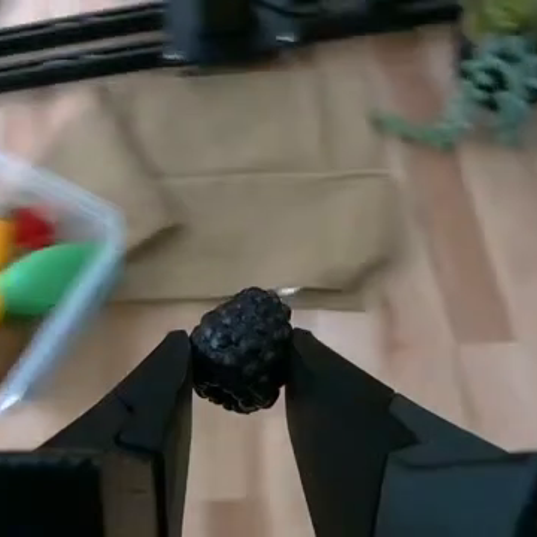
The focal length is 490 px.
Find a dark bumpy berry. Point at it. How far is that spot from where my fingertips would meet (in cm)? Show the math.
Where the fingertips would meet: pixel (246, 357), depth ≈ 11.0 cm
Dark bumpy berry: pixel (243, 330), depth ≈ 10.2 cm
Forward = object depth - fingertip depth = 10.2 - 11.0 = -0.8 cm
Right of the fingertips ≈ -0.1 cm
Down from the fingertips ≈ -0.7 cm
Total distance = √(forward² + right² + down²) = √((-0.8)² + (-0.1)² + (-0.7)²) = 1.1 cm
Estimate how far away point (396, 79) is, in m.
0.426
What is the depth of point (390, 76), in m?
0.429
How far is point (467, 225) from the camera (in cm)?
36.2
